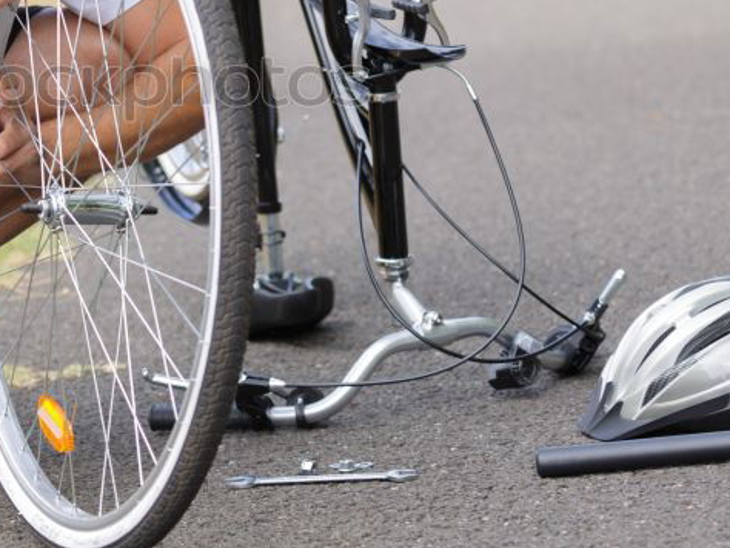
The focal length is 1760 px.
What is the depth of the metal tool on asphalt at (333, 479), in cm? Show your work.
Edges: (227, 482), (417, 475)
Physical span ≈ 33.3 cm
Apparent span = √((417 − 227)² + (482 − 475)²) = 190 px
Distance from the camera = focal length × physical span / apparent span = 1760 × 33.3 / 190 = 308.5 cm
